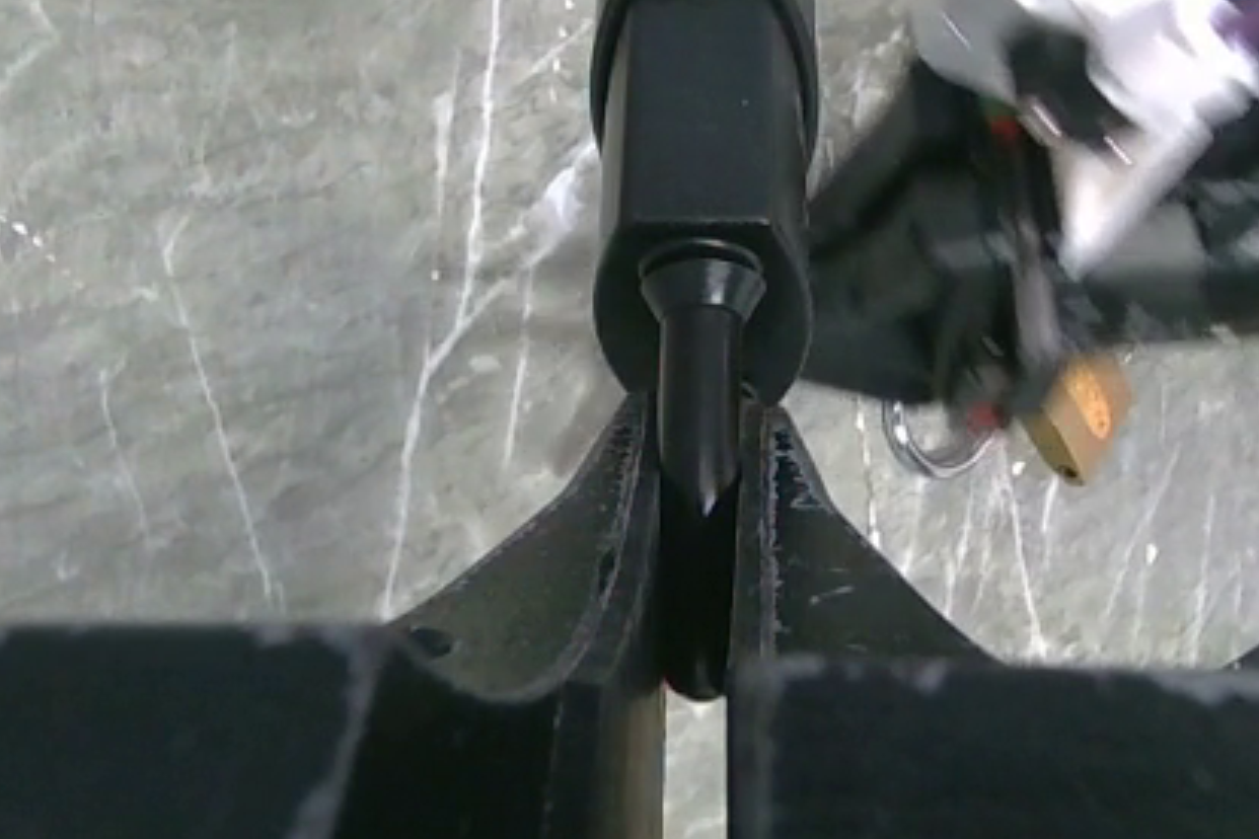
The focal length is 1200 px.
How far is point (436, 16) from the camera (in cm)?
33.7
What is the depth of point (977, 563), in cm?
47.5
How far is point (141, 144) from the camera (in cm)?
28.8
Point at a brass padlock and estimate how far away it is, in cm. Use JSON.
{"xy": [1071, 430], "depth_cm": 49.0}
